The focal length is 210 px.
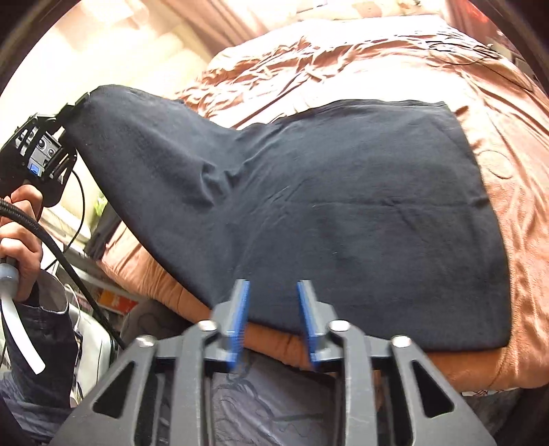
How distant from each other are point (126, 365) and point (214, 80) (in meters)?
1.073

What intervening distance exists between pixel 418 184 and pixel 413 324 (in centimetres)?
13.8

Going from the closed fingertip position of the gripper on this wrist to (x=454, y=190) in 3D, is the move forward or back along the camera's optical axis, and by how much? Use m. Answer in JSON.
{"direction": "forward", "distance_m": 0.032}

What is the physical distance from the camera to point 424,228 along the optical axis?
0.548 ft

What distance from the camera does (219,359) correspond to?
0.065 m

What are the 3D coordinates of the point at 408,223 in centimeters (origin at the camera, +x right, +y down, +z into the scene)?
(12.8, -1.0, 17.8)

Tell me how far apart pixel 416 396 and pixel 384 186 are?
0.207 metres

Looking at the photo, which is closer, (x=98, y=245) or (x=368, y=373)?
(x=368, y=373)

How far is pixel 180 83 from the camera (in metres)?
1.156

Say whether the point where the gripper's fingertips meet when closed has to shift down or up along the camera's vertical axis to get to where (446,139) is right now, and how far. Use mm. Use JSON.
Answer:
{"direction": "up", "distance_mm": 155}

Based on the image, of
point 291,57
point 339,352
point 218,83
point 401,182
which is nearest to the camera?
point 339,352

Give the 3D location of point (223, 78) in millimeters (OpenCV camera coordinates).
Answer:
(-211, -687, 779)

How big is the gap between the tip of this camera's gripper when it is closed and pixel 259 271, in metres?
0.107

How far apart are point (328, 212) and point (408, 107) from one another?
230 mm

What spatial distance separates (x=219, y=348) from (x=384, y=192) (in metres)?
0.209

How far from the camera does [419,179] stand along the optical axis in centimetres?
18.7

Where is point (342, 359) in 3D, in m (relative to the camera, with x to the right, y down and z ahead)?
(0.024, 0.042, 0.063)

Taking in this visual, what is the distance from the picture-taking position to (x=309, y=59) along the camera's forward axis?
49.3cm

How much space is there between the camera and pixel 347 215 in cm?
21.6

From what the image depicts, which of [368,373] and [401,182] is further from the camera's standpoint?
[401,182]

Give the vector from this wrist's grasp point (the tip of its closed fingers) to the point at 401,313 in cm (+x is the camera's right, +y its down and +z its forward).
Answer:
(10.3, 2.7, 1.8)

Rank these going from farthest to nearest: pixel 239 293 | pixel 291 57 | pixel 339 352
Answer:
pixel 291 57 → pixel 239 293 → pixel 339 352

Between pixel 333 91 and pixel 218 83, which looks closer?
pixel 333 91

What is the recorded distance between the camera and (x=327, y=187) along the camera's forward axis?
0.795ft

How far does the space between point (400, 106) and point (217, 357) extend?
1.254 ft

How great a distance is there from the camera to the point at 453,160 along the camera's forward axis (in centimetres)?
17.4

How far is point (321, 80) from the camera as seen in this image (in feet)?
1.419
